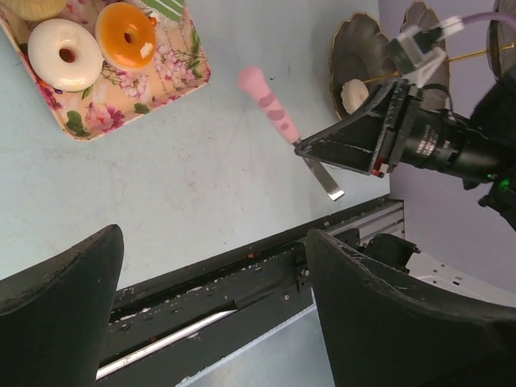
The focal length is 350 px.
Q: Moving the white donut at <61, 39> the least distance sideways to touch a side border, which border, left or right, would it touch?
A: left
Q: Which side of the floral tray at <94, 110> do I nudge, left or right, so it ends up closer to the middle of the image?
A: left
Q: If the frame stays fixed, which way must the picture move to put the floral tray at <94, 110> in the centre, right or left?
A: right
Q: Which of the image's two halves, right or left, should you print if you want the white donut in the print?
A: left
